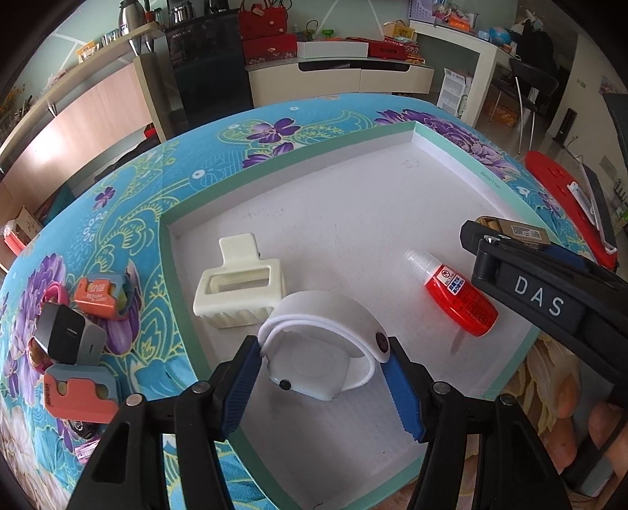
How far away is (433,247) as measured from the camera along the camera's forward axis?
0.561 feet

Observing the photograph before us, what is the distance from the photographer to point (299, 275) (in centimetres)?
16.1

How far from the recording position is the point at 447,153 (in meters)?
0.217

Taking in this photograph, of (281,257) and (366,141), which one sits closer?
(281,257)

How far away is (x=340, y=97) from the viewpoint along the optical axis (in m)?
0.310

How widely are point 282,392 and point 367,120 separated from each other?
0.324m

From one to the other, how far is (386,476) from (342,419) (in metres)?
0.046

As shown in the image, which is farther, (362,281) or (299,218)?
(299,218)

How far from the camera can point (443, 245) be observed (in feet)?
0.563

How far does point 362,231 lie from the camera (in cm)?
17.9

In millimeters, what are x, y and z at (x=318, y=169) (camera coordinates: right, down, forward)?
(0, -103, 214)

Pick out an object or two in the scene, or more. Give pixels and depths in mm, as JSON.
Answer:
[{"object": "tray", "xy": [175, 290], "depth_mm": 134}, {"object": "white smartwatch", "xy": [318, 353], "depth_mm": 119}]

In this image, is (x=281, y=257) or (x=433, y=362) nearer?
(x=433, y=362)

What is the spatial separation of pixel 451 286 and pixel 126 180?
1.224ft

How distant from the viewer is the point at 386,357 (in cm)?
9.7

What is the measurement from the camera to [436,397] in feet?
0.219

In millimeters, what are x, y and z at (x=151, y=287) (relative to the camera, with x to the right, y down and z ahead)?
(-136, 9, 162)

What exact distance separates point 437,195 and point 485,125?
2.108 metres
